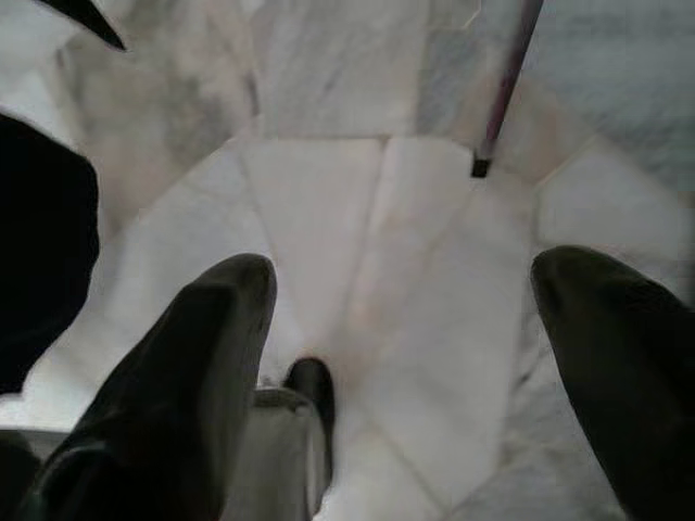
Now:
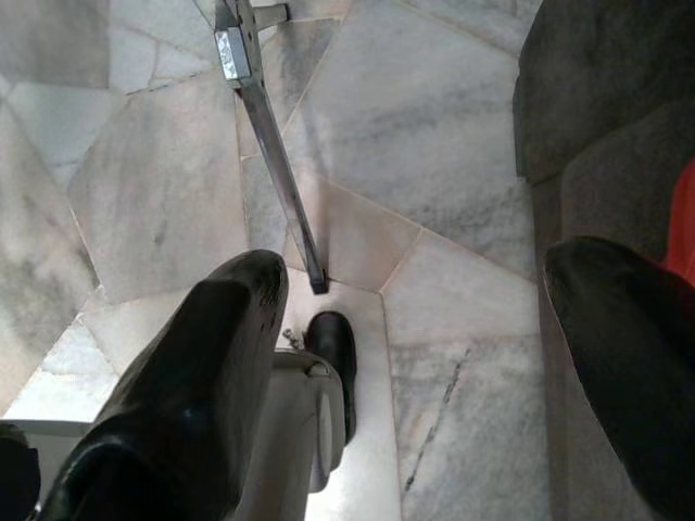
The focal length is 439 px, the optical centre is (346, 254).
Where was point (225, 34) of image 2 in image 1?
out of view
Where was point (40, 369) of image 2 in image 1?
[180, 182]
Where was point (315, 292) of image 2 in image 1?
[473, 174]
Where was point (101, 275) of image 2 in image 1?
[264, 106]
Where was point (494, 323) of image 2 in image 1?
[647, 244]
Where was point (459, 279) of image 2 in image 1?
[622, 192]
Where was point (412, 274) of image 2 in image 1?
[574, 175]
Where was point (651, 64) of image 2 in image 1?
out of view
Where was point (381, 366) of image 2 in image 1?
[522, 258]
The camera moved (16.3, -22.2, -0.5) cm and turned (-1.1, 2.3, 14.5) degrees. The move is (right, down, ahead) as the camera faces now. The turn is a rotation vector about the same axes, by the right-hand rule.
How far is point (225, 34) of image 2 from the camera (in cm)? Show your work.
In image 1: out of view, so can't triangulate
Estimated depth ≈ 31.2 cm
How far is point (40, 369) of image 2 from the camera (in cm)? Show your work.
In image 1: (180, 182)
Lens distortion: small
With the camera's turn undone = (180, 182) rotated by (1.1, -2.3, -14.5) degrees = (145, 219)
Shift in y = 219 − 369 = -150 px
Pixels from centre = 219 − 254 = -35 px
Depth = (focal length × move down − pixels from centre × move ahead) / shift = (439 × (-22.2) − (-35) × (-0.5)) / (-150) = (-9745.8 − 17.5) / (-150) = -9763.3 / (-150) = 65.1 cm
